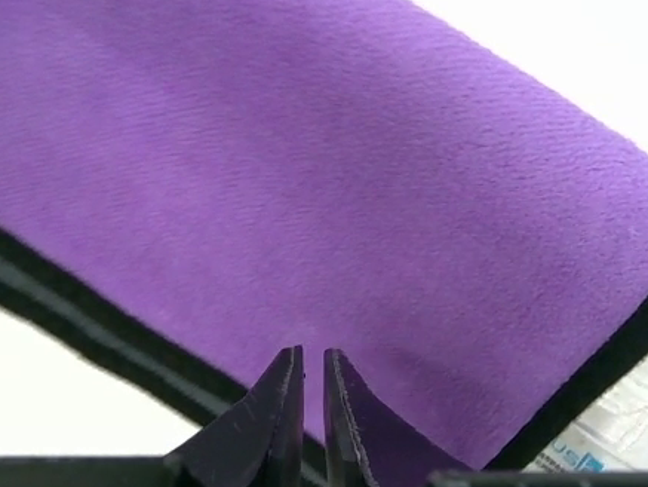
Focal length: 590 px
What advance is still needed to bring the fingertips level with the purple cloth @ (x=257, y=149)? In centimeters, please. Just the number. 6
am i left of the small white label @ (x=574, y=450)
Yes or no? yes
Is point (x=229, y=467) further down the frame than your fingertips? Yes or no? yes
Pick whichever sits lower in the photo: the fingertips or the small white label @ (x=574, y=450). the small white label @ (x=574, y=450)
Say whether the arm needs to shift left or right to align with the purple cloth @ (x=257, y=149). left
